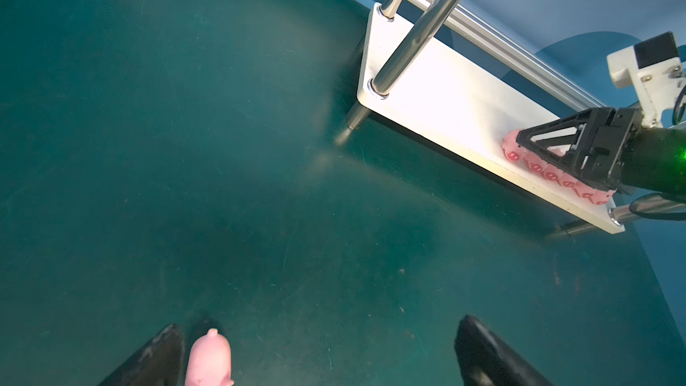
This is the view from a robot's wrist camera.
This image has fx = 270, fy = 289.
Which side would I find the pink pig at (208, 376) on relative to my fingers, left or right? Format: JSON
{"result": "left"}

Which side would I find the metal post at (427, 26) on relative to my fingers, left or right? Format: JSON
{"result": "right"}

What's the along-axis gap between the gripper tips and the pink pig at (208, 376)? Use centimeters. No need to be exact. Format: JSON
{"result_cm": 5}

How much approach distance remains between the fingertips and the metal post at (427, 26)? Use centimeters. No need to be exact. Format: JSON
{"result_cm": 22}

